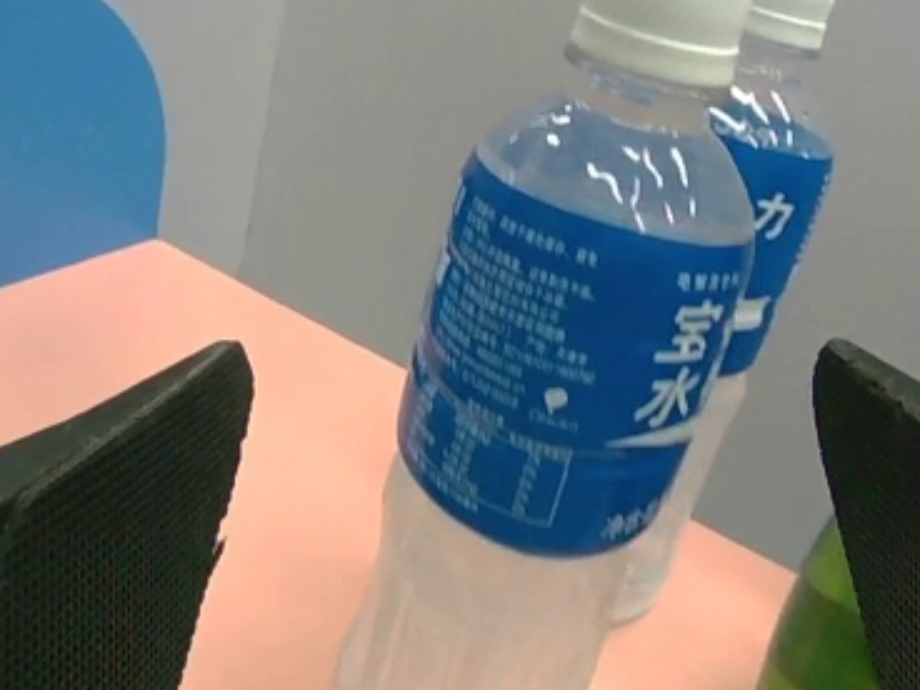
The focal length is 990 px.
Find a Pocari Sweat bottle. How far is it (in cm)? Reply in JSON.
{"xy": [591, 273], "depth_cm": 17.3}
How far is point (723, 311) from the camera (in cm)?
18.7
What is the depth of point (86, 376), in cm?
35.5
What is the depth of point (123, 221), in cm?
43.9
